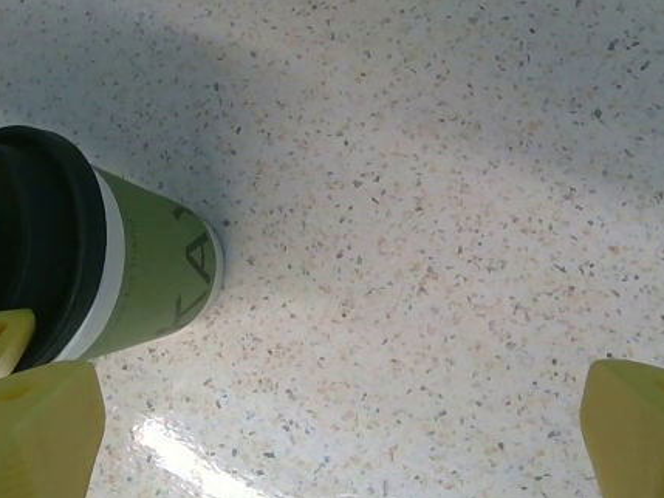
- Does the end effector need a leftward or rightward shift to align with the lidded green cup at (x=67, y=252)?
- Confirmed: left.
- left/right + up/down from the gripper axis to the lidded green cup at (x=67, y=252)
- It's 84 mm left and 36 mm down.
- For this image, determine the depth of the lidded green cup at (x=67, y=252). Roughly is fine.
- Around 188 mm.
